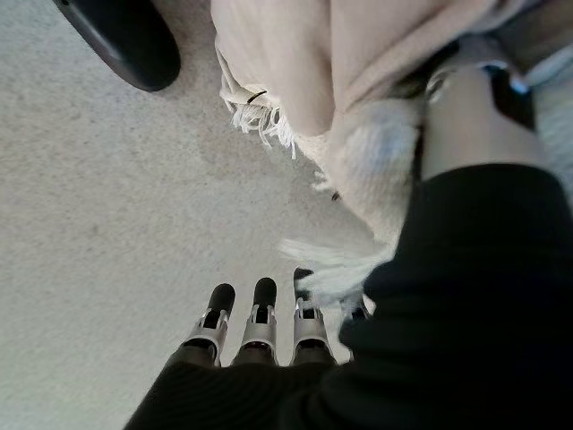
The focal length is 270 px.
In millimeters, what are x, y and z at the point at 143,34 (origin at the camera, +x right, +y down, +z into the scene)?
(-119, -156, 233)

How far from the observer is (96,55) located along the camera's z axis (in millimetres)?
258

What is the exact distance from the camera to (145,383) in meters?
0.438

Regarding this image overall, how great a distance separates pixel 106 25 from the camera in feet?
0.725

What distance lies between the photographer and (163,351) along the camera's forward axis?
0.413 metres

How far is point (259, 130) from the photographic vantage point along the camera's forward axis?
0.956ft

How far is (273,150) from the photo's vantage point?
0.304 m

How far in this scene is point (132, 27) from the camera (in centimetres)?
22.8

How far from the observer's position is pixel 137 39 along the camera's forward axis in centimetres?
23.3

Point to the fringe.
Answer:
(328, 269)
